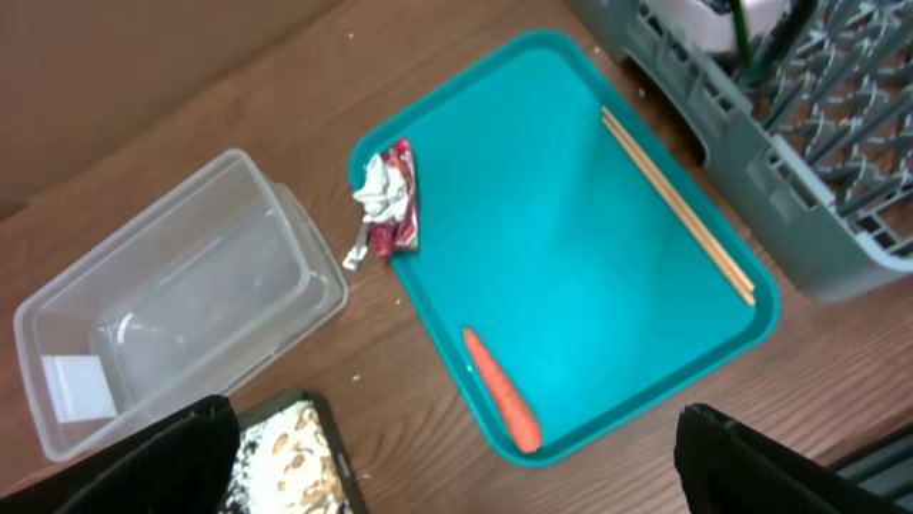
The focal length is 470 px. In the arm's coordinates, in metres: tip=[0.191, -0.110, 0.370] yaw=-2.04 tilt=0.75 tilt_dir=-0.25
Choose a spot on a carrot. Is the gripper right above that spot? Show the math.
Carrot: pixel (521, 421)
Where the gripper would land: (535, 395)
Gap right in the picture ≈ -0.012 m
Gap up in the picture ≈ -0.023 m
Picture right, in the arm's axes = (cos(yaw), sin(yaw)) = (cos(-2.04), sin(-2.04)) = (-0.452, -0.892)
Picture up, in the arm's axes = (-sin(yaw), cos(yaw)) = (0.892, -0.452)
Move = gap right · picture right + gap up · picture up = -0.012 · (-0.452, -0.892) + (-0.023) · (0.892, -0.452) = (-0.015, 0.021) m
Goal = tip + move = (0.191, -0.110) + (-0.015, 0.021) = (0.176, -0.089) m
Length of the move = √((-0.015)² + 0.021²) = 0.026 m
Lined up (within 0.02 m)? 0.026 ≥ 0.02, so no
